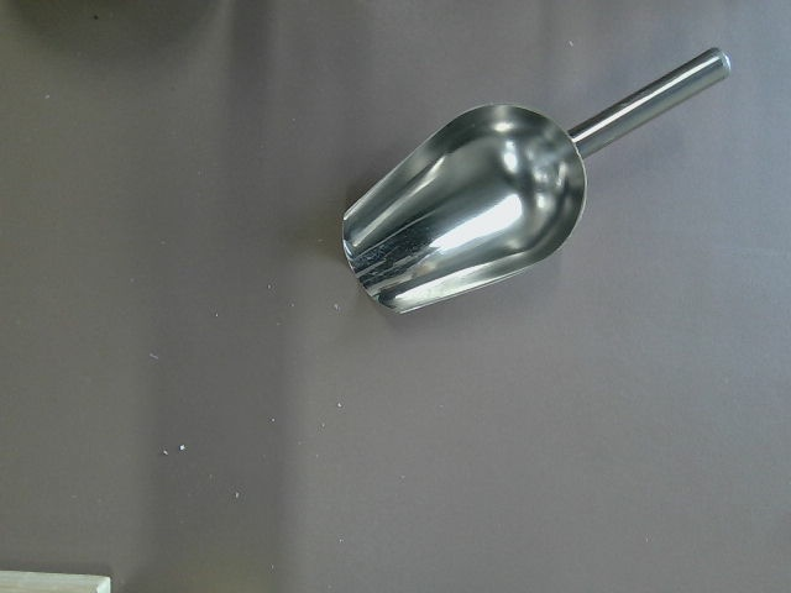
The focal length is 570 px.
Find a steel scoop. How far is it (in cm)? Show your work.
Pixel: (471, 210)
Edge pixels: (495, 105), (579, 218)
Apparent size = sqrt((579 - 495)^2 + (218 - 105)^2) = 141 px
Physical size ≈ 8.1 cm
Distance from the camera = focal length * physical size / apparent size = 570 * 8.1 / 141 = 32.7 cm
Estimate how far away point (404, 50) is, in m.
0.359
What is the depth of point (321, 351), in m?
0.361
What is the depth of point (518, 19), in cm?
36.1
